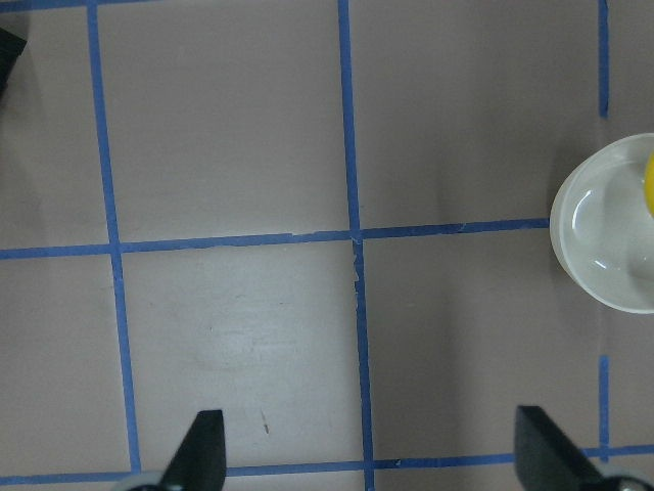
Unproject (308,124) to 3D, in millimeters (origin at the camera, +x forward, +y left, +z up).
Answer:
(455, 21, 118)

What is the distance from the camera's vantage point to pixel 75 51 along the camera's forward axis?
1.483ft

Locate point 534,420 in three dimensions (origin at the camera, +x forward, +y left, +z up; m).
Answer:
(0.132, -0.057, -0.048)

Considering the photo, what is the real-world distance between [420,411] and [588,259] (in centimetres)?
22.3

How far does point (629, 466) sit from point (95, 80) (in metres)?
0.658

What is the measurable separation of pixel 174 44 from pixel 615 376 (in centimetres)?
54.3

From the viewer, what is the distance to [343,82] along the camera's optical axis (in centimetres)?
45.1

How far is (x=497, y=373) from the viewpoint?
1.561 ft

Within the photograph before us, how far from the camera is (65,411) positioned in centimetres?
48.5

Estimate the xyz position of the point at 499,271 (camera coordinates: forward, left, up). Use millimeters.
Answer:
(466, -167, -24)

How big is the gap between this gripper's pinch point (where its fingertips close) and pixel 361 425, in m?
0.345

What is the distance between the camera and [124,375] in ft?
1.576

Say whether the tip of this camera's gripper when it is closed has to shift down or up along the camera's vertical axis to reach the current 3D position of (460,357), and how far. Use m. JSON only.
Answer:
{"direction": "down", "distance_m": 0.053}

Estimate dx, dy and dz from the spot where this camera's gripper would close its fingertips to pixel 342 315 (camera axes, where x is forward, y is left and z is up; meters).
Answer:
(0.312, -0.001, -0.010)

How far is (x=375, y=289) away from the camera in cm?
46.9

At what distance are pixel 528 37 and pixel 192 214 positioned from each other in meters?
0.362

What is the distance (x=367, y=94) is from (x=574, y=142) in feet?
0.672

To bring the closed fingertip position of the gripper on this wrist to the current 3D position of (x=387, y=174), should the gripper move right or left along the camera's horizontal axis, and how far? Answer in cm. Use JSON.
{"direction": "right", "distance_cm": 4.4}

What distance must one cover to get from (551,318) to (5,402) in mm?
560

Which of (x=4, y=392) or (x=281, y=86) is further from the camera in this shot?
(x=4, y=392)

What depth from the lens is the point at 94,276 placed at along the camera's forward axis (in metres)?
0.471

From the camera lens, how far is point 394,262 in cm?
46.6

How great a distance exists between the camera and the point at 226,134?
1.499ft
